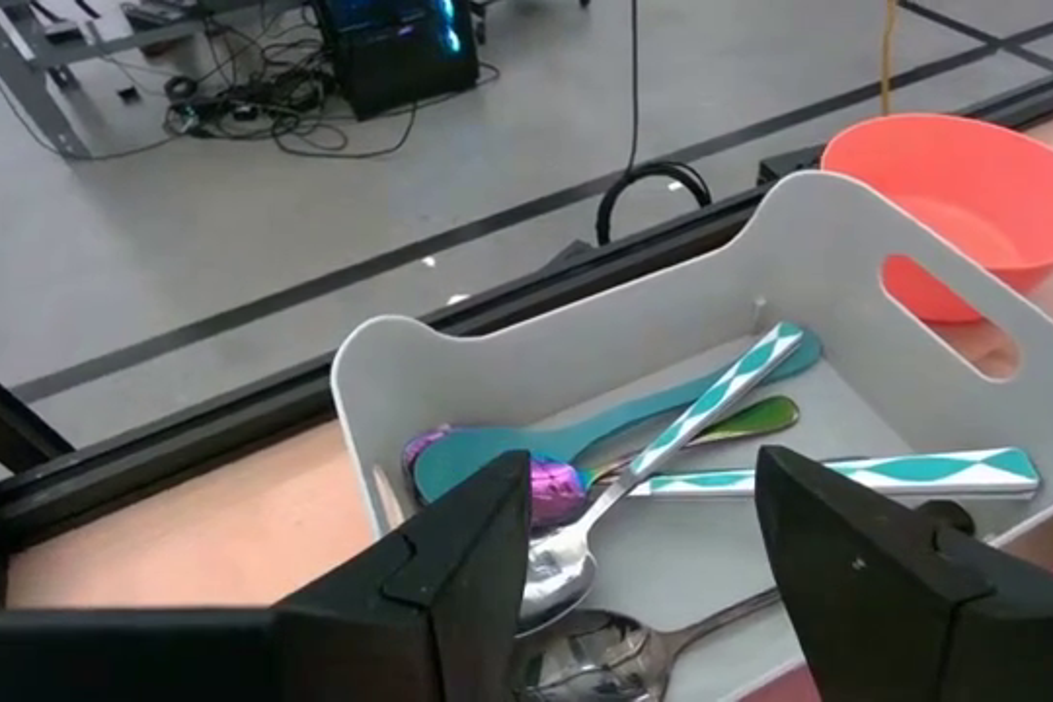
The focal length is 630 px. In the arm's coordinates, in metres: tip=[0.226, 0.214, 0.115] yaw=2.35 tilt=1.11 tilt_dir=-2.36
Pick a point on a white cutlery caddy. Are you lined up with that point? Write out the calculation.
White cutlery caddy: at (771, 392)
Going straight down, the gripper lands at: (614, 671)
Error right in the picture ≈ 0.071 m
Error up in the picture ≈ 0.113 m
Picture right, in the arm's axes = (cos(yaw), sin(yaw)) = (cos(2.35), sin(2.35)) = (-0.703, 0.711)
Picture up, in the arm's axes = (-sin(yaw), cos(yaw)) = (-0.711, -0.703)
Move = error right × picture right + error up × picture up = 0.071 × (-0.703, 0.711) + 0.113 × (-0.711, -0.703) = (-0.130, -0.029) m
New position = tip + move = (0.226, 0.214) + (-0.130, -0.029) = (0.096, 0.185) m
Length of the move = √((-0.130)² + (-0.029)²) = 0.133 m
Lined up (within 0.02 m)? 0.133 ≥ 0.02, so no
